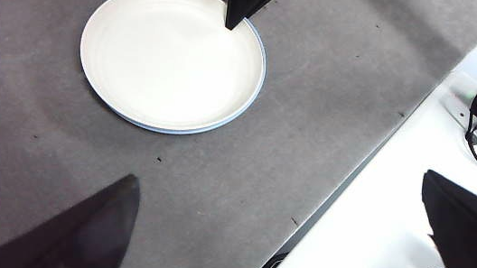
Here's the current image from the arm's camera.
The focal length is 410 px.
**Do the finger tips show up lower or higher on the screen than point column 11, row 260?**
higher

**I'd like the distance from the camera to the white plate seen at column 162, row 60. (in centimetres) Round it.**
50 centimetres

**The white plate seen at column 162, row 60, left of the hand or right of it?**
left

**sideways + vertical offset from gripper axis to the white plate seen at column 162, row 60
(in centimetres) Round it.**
left by 15 centimetres, down by 8 centimetres

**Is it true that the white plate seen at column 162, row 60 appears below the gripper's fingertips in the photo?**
no

